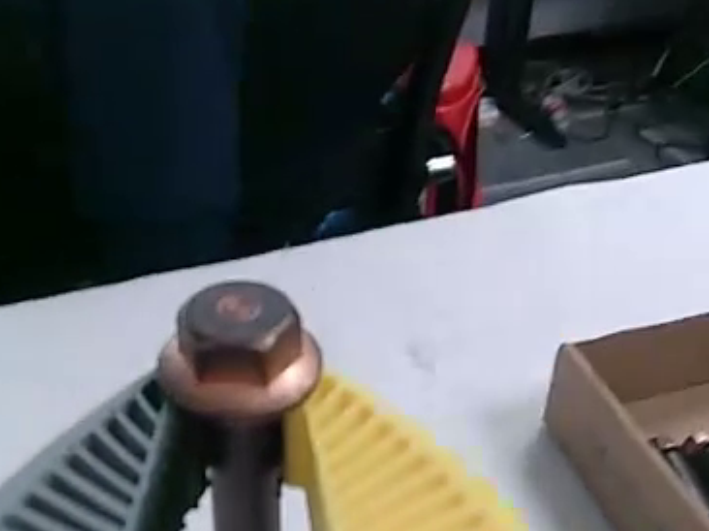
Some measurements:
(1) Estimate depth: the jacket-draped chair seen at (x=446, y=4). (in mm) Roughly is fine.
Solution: 742 millimetres
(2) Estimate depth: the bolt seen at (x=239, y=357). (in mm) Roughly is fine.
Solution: 116 millimetres
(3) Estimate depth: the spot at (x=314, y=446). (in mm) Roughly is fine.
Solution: 108 millimetres
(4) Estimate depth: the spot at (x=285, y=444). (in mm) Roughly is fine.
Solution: 122 millimetres
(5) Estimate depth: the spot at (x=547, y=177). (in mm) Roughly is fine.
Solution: 2171 millimetres
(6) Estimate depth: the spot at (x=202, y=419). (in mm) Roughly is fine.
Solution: 118 millimetres
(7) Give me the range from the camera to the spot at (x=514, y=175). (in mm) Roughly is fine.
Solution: 2176 millimetres
